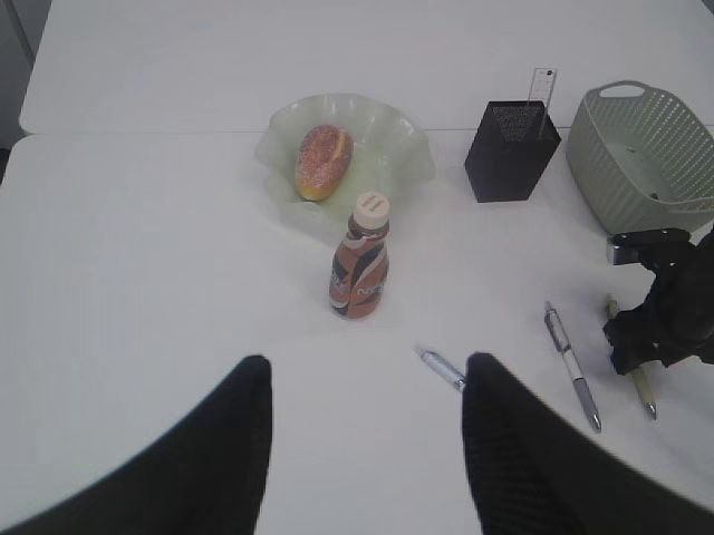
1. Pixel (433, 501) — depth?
I'd estimate 50.0 centimetres.
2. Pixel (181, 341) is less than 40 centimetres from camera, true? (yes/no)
no
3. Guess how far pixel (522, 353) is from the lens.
Its depth is about 59.6 centimetres.
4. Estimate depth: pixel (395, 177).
Estimated at 71.5 centimetres.
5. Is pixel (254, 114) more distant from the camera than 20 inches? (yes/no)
yes
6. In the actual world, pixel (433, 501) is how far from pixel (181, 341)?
About 28.9 centimetres.
